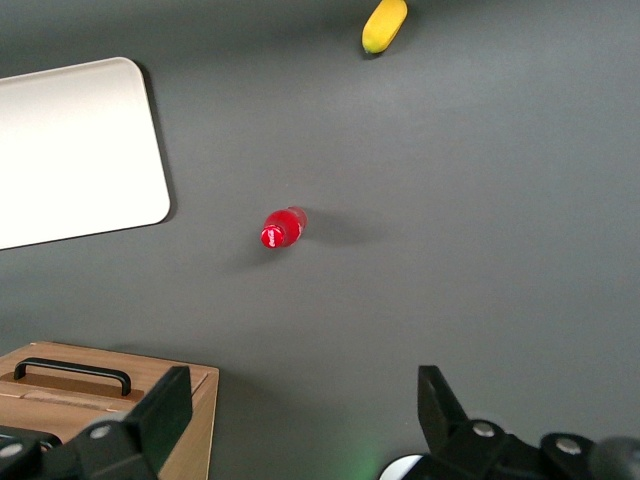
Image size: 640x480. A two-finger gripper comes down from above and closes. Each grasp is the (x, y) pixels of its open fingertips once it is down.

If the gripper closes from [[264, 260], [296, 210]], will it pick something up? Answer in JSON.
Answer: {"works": true}

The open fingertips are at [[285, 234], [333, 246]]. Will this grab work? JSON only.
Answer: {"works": false, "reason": "finger_hits_object"}

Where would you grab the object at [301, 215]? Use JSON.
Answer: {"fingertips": [[249, 222], [306, 239]]}

